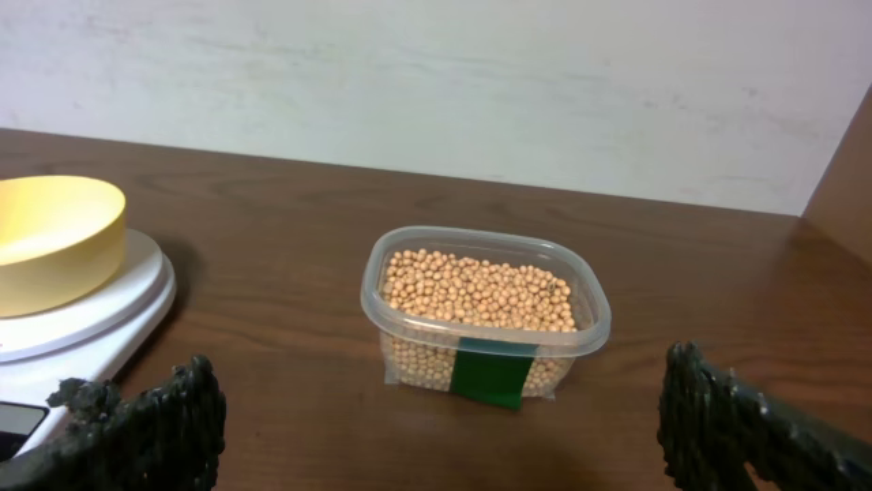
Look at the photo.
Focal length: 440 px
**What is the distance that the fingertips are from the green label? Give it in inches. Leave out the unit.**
7.5

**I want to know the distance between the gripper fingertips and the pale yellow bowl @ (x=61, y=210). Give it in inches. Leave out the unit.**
14.2

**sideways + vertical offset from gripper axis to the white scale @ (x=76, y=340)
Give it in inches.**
left by 8.5 / down by 3.6

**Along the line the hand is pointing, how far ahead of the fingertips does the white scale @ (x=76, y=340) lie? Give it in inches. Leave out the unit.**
5.6

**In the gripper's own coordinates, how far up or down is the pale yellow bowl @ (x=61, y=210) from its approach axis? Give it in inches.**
down by 1.6

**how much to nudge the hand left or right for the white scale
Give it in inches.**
left by 8.5

